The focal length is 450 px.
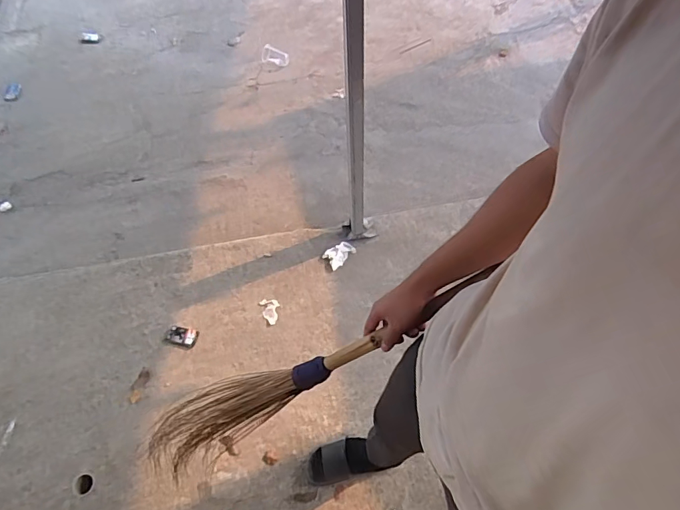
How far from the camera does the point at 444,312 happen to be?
0.590 m

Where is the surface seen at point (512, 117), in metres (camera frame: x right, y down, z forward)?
(0.793, -0.629, 2.076)

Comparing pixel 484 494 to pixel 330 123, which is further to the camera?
pixel 330 123

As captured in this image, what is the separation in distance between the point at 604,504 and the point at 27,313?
6.005 feet

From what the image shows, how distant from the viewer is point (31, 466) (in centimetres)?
133.3

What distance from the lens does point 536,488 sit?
1.059 ft

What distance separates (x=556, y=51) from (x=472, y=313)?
7.726 feet

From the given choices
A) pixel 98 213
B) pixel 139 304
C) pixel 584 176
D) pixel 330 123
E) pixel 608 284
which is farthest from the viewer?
pixel 330 123

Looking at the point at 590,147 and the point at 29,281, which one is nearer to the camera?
the point at 590,147

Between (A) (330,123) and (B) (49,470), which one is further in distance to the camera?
(A) (330,123)

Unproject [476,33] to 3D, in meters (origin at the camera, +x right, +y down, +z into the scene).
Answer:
(0.732, -1.194, 2.434)

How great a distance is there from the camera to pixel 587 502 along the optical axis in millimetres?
269

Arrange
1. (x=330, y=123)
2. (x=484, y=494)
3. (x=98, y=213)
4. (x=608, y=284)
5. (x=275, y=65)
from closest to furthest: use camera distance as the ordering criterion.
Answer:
(x=608, y=284) < (x=484, y=494) < (x=98, y=213) < (x=330, y=123) < (x=275, y=65)

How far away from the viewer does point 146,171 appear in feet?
6.439

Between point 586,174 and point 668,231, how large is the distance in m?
0.066

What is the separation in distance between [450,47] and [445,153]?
759mm

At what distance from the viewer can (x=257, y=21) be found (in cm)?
244.2

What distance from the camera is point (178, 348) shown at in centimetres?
150.7

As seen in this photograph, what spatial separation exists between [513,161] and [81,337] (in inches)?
71.63

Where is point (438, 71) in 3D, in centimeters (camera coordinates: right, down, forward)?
(49.8, -92.4, 228.2)

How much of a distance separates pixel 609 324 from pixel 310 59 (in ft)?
7.692

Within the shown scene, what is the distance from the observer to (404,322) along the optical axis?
0.695 metres

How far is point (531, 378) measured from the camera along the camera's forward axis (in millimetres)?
315
